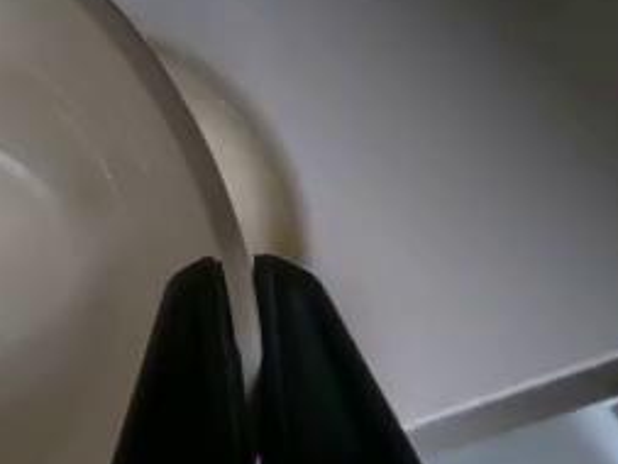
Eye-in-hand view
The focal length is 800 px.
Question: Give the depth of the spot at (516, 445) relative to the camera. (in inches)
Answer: The spot at (516, 445) sits about 23.0 inches away.

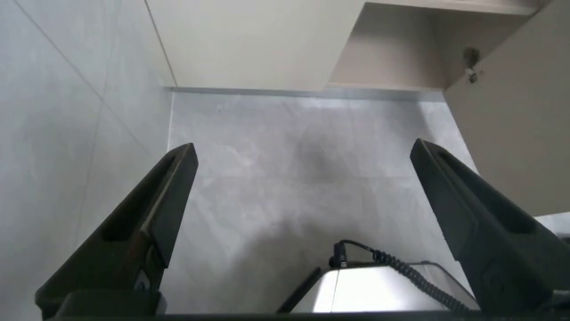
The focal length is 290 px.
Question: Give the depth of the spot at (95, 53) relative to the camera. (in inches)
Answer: The spot at (95, 53) sits about 16.0 inches away.

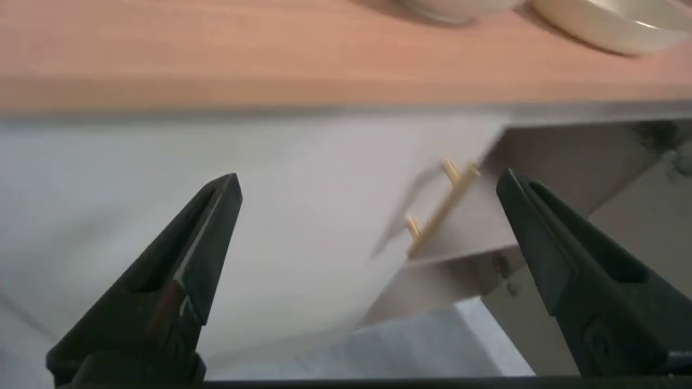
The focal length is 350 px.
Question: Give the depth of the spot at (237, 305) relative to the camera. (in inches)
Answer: The spot at (237, 305) sits about 17.4 inches away.

